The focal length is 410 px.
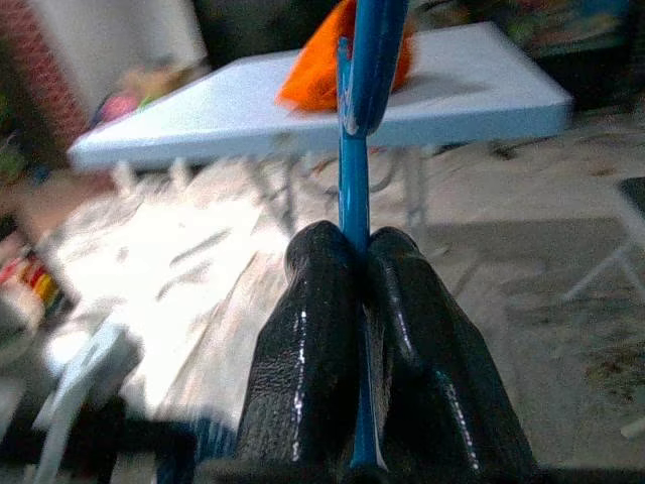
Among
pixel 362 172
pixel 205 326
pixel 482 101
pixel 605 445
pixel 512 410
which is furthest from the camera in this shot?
pixel 205 326

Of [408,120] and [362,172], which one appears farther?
[408,120]

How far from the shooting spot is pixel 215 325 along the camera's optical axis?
1.33 meters

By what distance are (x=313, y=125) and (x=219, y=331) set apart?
0.91 meters

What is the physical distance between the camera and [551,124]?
0.52 metres

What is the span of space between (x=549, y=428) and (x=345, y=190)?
3.335ft

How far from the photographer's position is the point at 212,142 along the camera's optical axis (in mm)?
638

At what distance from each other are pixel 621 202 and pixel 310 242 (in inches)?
39.88

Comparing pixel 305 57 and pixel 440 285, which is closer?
pixel 440 285

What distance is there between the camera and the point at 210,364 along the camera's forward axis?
3.919 ft

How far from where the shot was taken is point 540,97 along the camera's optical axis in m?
0.52

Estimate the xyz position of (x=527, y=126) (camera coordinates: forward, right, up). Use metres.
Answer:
(0.527, 0.267, 0.145)

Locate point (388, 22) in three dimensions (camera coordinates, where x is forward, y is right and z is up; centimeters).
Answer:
(7.1, 1.2, 3.8)

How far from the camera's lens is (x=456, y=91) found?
59.6 centimetres

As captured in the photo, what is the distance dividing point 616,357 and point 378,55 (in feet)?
3.96

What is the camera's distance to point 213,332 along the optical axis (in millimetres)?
1304

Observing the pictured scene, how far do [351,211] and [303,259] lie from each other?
0.071 ft

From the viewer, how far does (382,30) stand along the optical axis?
73mm

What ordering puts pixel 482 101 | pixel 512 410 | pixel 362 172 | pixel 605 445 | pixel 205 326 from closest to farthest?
pixel 512 410 → pixel 362 172 → pixel 482 101 → pixel 605 445 → pixel 205 326

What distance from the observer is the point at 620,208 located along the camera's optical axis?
856mm

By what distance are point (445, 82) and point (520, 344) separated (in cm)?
75.0

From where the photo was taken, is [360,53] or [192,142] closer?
[360,53]

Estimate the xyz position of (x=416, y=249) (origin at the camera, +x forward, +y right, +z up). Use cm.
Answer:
(9.2, 2.1, -0.3)
